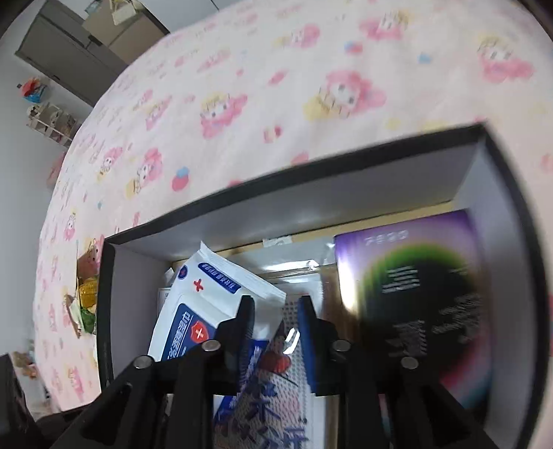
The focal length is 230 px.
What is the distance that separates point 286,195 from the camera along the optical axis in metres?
0.120

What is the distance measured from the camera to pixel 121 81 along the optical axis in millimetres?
703

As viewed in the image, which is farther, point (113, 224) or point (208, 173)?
point (113, 224)

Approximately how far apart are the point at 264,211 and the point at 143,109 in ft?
1.619

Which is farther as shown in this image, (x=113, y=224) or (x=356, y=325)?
(x=113, y=224)

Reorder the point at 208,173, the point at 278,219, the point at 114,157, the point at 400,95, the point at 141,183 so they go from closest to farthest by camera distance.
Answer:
the point at 278,219, the point at 400,95, the point at 208,173, the point at 141,183, the point at 114,157

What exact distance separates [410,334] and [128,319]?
225 millimetres

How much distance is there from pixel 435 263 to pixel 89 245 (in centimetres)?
52.6

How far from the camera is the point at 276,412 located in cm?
11.7

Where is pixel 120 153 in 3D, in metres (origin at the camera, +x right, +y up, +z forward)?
(-0.329, 0.158, 0.386)

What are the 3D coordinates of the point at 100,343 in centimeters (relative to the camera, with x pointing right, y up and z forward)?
(-14.8, -9.5, 12.9)

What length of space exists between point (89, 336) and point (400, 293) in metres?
0.483

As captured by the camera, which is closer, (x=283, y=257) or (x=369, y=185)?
(x=369, y=185)

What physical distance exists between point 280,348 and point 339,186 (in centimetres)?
10.6

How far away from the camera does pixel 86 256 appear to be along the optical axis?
13.29 inches

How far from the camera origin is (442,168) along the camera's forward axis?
99 mm

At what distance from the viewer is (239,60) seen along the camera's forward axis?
32.7 centimetres

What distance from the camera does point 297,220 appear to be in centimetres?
14.4

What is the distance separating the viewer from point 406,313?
0.368ft

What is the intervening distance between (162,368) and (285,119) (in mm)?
249

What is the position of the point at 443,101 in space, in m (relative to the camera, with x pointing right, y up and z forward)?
(0.164, 0.127, 0.158)

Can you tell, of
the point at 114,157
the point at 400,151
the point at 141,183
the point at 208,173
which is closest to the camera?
the point at 400,151

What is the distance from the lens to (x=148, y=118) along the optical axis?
0.384 metres
